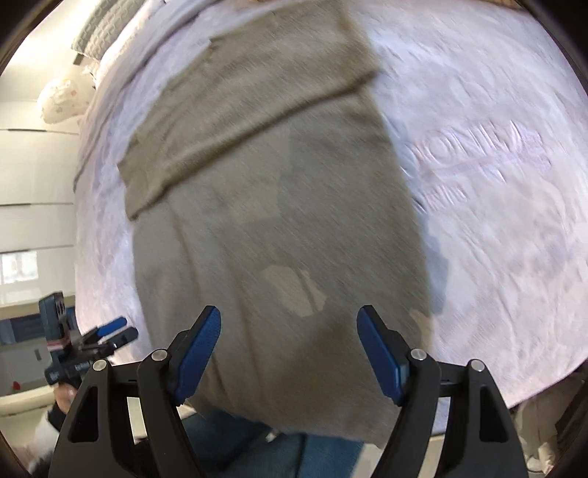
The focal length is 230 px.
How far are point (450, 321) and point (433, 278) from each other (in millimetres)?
34

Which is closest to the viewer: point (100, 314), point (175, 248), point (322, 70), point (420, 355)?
point (420, 355)

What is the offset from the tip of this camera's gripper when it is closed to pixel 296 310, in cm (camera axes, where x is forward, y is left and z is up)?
(5.7, -0.5, -1.3)

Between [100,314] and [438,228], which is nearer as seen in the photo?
[438,228]

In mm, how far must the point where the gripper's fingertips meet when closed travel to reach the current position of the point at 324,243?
70

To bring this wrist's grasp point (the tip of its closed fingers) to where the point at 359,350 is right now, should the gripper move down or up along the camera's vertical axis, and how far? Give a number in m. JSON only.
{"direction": "down", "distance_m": 0.039}

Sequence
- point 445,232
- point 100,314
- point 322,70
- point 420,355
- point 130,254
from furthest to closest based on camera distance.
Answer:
point 100,314, point 130,254, point 322,70, point 445,232, point 420,355

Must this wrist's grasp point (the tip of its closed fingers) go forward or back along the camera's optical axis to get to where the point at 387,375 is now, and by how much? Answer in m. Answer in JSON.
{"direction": "back", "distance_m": 0.060}

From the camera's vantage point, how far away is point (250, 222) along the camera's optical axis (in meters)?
0.216

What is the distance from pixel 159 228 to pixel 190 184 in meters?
0.097

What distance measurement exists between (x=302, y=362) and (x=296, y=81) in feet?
0.876

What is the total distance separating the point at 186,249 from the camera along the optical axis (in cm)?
27.2

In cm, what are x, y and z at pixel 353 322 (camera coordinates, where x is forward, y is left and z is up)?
(16.2, -4.8, -5.3)

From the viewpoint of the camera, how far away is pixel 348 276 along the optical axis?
166 millimetres

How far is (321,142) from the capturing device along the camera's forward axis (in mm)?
177

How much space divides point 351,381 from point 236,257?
157 millimetres

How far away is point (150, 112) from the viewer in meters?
0.333

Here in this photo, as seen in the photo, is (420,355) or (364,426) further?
(364,426)

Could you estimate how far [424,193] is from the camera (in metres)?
0.137

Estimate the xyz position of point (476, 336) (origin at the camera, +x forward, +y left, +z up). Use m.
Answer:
(0.115, -0.136, -0.062)

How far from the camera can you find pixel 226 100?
230mm

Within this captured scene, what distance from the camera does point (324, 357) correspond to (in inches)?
6.77

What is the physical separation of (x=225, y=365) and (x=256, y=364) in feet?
0.162

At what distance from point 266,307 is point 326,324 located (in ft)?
0.193

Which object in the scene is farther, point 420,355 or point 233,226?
point 233,226

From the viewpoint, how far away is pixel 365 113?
153mm

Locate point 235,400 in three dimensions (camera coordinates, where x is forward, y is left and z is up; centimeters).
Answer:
(22.2, 6.5, -17.5)
